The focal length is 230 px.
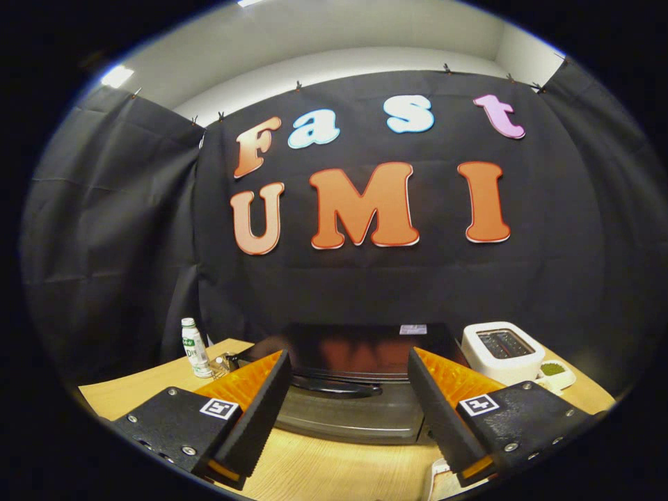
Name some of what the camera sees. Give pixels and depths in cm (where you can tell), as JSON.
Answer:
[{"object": "wooden table", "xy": [344, 466]}, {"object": "dark toaster oven", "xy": [354, 390], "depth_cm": 20.0}, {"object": "small white bottle", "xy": [195, 347], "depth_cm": 42.7}, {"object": "white pop-up toaster", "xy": [502, 351], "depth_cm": 24.6}]

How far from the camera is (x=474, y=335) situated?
336 millimetres

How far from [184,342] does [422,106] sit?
1161mm

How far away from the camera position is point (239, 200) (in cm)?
90.1

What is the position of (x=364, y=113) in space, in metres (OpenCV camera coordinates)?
(0.106, -0.623, 0.742)

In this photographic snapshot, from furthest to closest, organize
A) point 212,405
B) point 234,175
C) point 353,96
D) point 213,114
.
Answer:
1. point 213,114
2. point 234,175
3. point 353,96
4. point 212,405

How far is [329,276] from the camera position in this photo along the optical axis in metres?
0.73

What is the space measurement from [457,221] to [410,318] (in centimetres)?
36.3

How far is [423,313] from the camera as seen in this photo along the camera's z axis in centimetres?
61.4

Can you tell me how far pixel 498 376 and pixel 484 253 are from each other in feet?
1.50

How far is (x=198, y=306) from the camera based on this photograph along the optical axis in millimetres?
934

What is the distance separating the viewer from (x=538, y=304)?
47.8 centimetres

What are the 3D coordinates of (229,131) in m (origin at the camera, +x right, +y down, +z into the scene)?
(-0.591, -0.760, 1.010)

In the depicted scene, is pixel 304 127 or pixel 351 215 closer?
pixel 351 215

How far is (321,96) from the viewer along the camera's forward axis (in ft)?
2.72

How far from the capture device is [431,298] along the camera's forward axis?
0.61m

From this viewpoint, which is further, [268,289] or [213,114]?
[213,114]

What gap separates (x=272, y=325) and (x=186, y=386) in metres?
0.46
